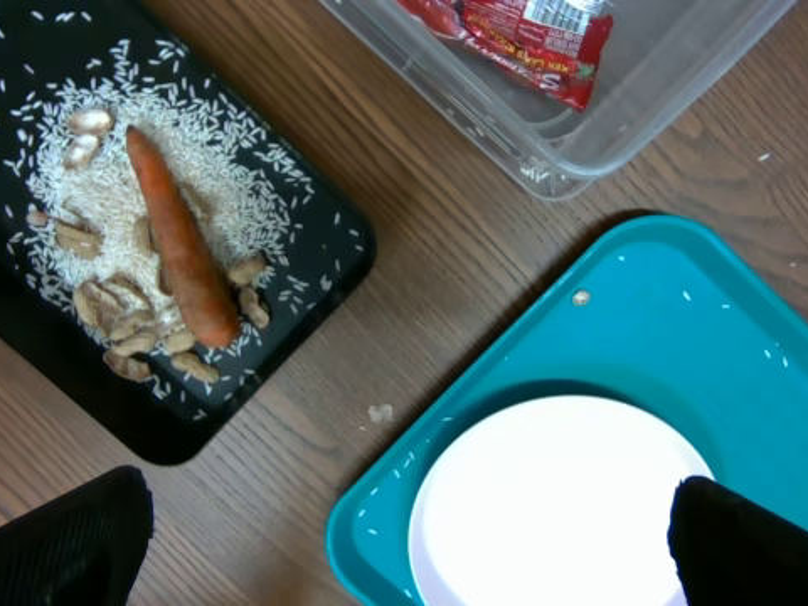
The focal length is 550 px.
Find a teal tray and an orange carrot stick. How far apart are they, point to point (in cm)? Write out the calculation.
Teal tray: pixel (685, 344), depth ≈ 31.8 cm
Orange carrot stick: pixel (196, 283), depth ≈ 29.9 cm
Gap across the image ≈ 28.0 cm
Depth gap = 31.8 − 29.9 = 1.9 cm
Total distance = √(gap across the image² + depth gap²) = √(28.0² + 1.9²) = 28.1 cm
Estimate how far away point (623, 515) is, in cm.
33.2
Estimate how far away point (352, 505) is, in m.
0.340
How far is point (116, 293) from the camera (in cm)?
31.9
